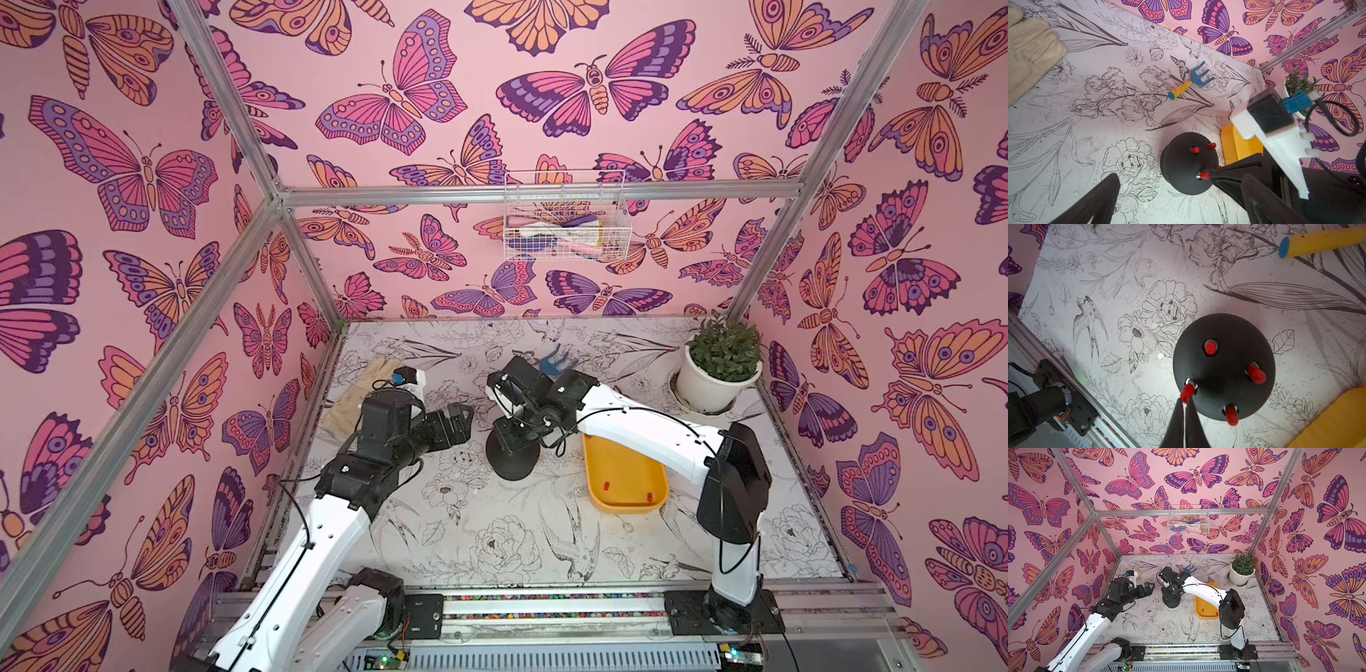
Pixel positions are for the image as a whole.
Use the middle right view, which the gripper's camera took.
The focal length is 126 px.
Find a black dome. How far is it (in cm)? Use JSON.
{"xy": [1223, 367], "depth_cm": 10.8}
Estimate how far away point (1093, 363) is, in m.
0.29
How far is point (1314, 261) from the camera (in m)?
0.18
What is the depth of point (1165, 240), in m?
0.23
